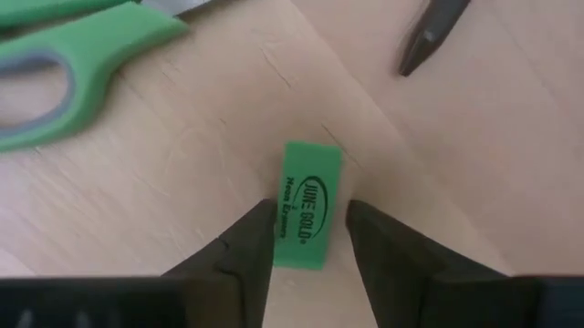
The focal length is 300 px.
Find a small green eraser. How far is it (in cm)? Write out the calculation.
Pixel: (308, 205)
Opposite edges: (295, 267), (315, 143)
Size in pixels = sqrt((315 - 295)^2 + (267 - 143)^2) = 126 px
True size ≈ 4.2 cm
Depth = focal length * true size / size in pixels = 300 * 4.2 / 126 = 10.0 cm
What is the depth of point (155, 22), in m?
0.081
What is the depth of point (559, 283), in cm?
3.5
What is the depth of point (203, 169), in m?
0.095
